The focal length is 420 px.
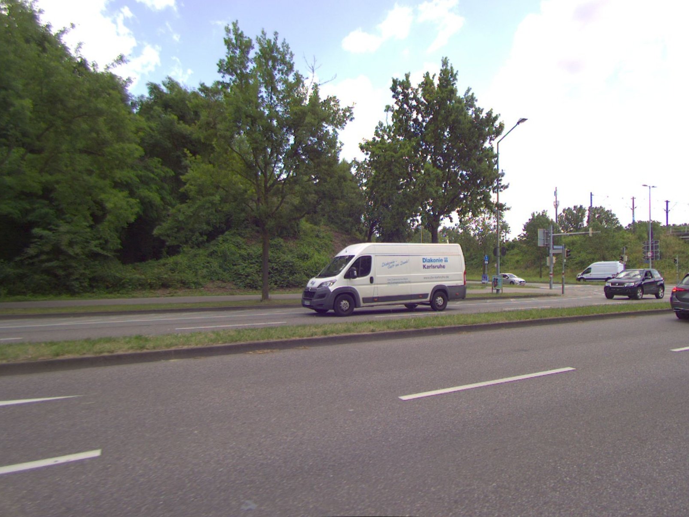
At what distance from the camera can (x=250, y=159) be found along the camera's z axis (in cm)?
1876

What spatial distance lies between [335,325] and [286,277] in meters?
19.3

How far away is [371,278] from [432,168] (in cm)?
756

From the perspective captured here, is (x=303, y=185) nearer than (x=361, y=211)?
Yes

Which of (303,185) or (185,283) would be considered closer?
(303,185)

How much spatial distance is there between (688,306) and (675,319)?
22.7 inches

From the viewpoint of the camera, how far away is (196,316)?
13049 millimetres

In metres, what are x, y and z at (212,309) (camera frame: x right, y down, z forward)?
(-4.61, 1.73, 15.33)

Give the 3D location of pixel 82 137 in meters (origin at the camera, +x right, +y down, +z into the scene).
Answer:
(-9.11, -4.05, 15.53)

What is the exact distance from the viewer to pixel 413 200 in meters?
26.3

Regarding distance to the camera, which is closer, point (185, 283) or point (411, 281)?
point (411, 281)

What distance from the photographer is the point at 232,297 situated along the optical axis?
1935 cm

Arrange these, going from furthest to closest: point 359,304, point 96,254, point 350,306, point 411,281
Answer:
point 96,254
point 350,306
point 411,281
point 359,304

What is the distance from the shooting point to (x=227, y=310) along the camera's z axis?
48.6ft

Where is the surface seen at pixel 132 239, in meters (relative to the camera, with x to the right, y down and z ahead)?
(-16.82, -1.42, 35.11)

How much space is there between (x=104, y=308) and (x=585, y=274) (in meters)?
52.8

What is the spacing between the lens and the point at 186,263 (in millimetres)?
25764

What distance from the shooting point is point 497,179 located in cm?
2412

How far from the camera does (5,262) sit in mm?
21343

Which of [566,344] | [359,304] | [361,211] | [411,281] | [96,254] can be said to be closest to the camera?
[566,344]

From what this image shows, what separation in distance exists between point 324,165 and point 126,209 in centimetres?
872

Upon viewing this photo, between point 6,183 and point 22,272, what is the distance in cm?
775

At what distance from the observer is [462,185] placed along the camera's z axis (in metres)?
23.4
